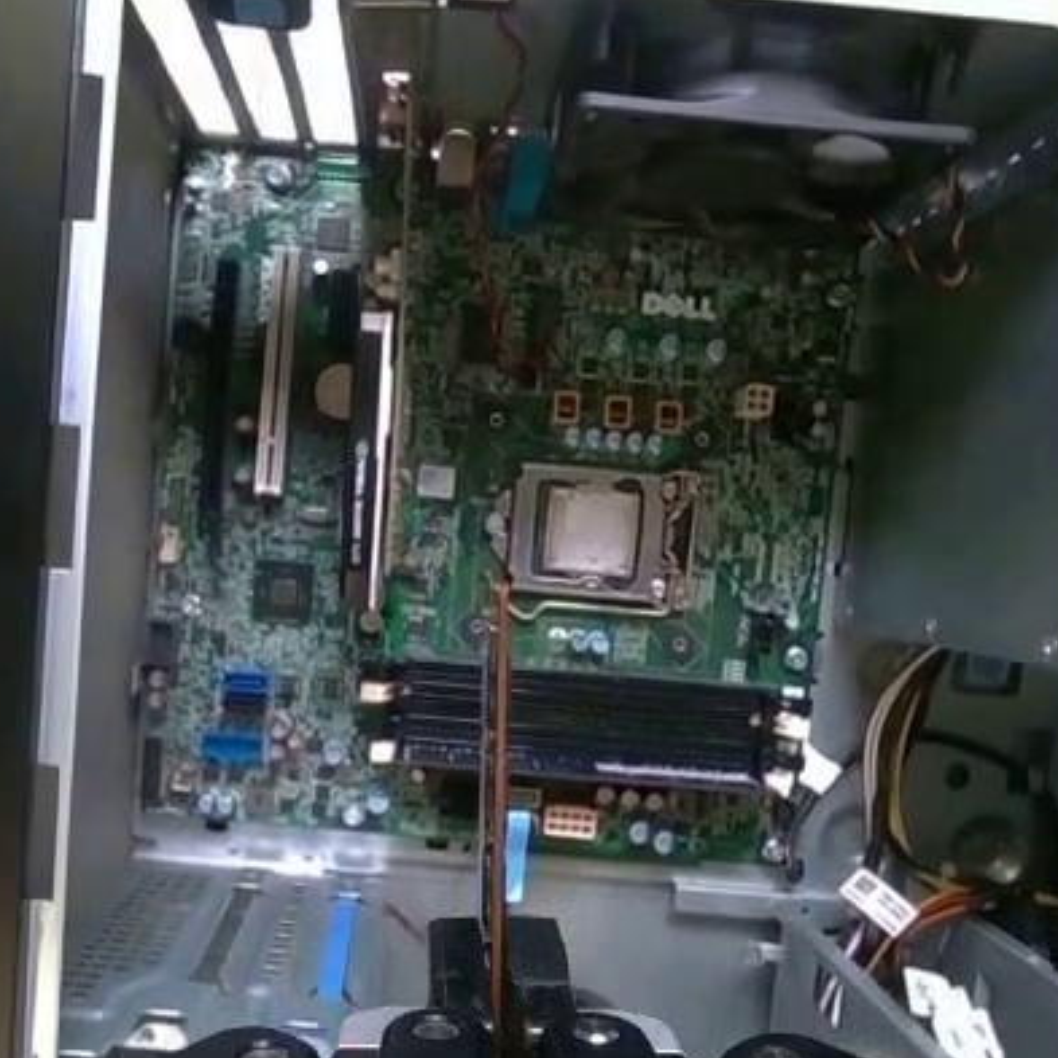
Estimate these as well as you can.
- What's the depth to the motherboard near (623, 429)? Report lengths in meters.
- Somewhere near 0.384 meters.
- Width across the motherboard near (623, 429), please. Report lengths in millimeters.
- I'd put it at 243 millimeters.
